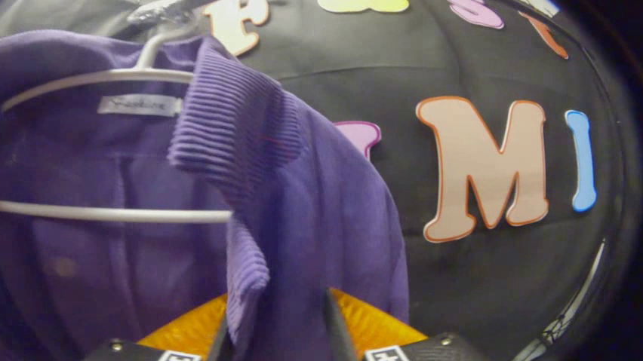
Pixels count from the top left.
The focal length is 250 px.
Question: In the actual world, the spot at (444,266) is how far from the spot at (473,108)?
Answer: 35.0 centimetres

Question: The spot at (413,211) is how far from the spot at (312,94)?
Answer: 33.1 centimetres

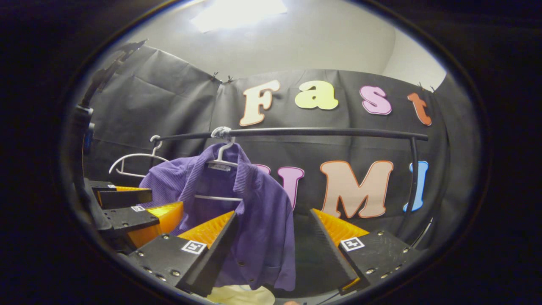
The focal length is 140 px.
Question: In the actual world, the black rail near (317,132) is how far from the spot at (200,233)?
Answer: 25.7 centimetres

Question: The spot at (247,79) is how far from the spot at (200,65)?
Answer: 58.9 centimetres

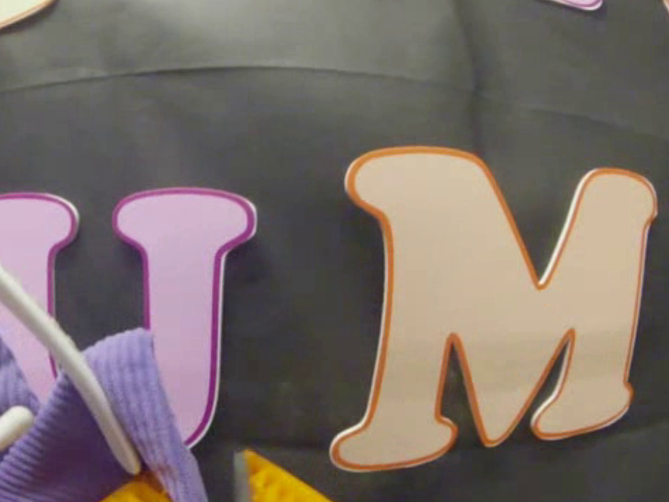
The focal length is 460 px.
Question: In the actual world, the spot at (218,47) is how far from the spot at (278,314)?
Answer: 29.1 centimetres

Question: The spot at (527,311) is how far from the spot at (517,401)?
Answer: 9.3 centimetres

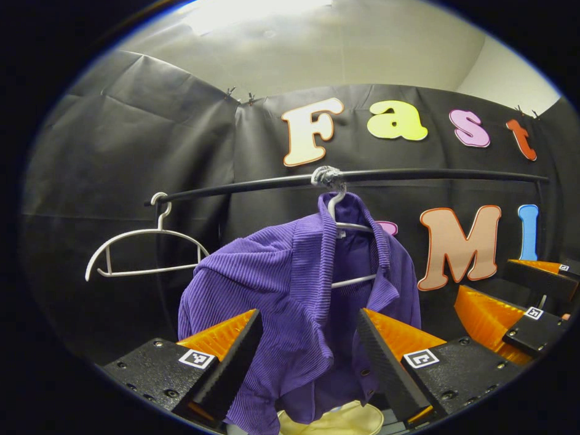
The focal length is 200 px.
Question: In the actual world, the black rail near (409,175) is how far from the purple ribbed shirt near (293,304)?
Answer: 25.1 centimetres

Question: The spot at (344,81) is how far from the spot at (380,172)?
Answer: 89.0 centimetres

